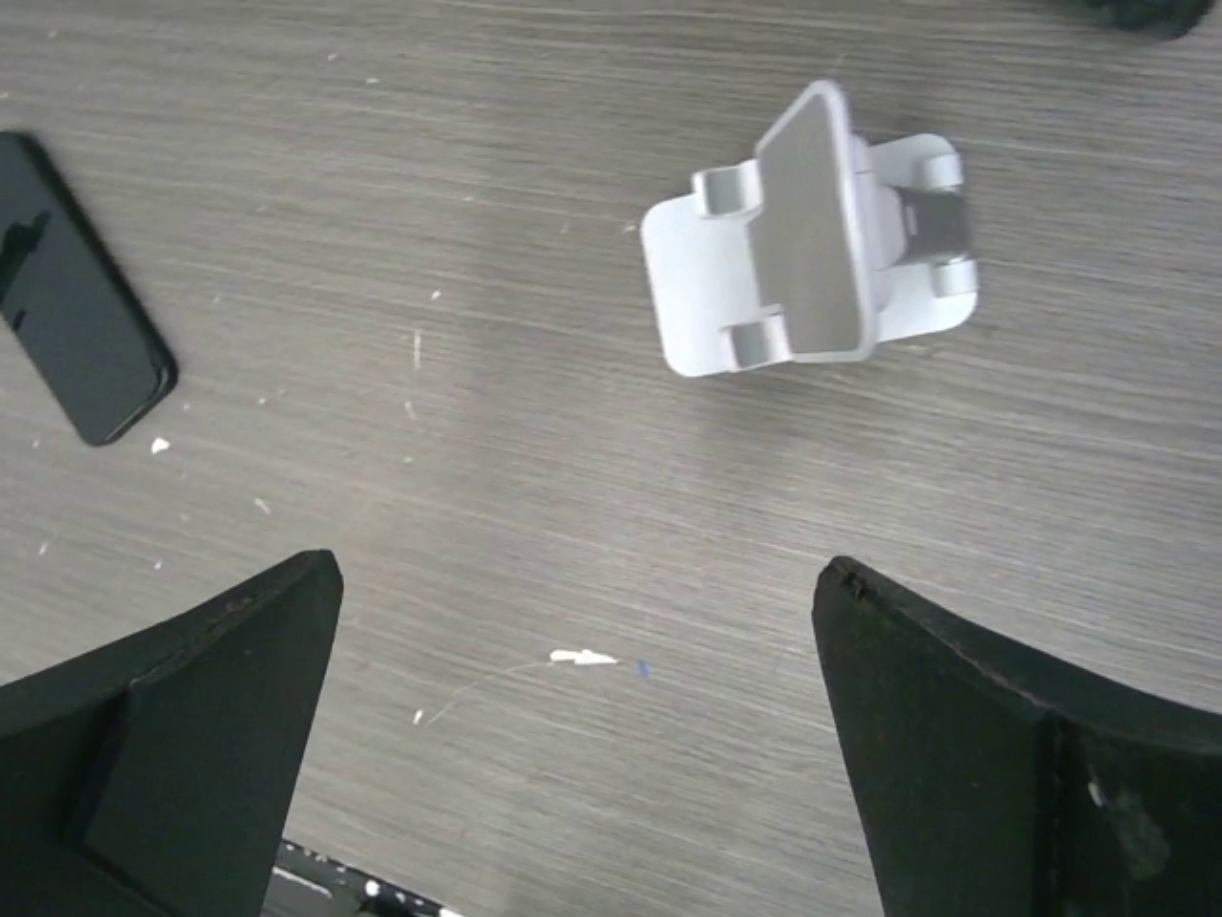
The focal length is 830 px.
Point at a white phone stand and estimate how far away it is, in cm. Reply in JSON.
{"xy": [812, 266], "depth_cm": 21.6}
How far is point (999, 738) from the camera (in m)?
0.083
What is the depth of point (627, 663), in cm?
35.3
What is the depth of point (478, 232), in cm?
33.8
